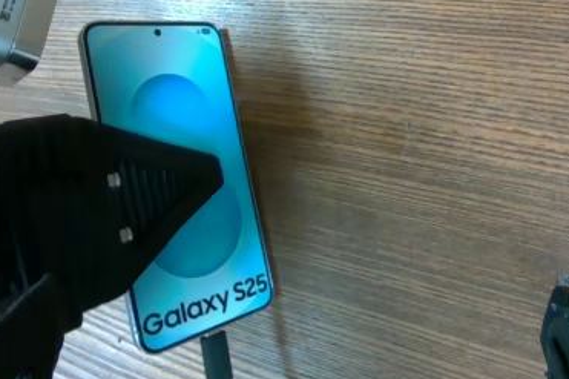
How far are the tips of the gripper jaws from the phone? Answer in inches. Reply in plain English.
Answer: The phone is located 5.9 inches from the end effector's fingertips.
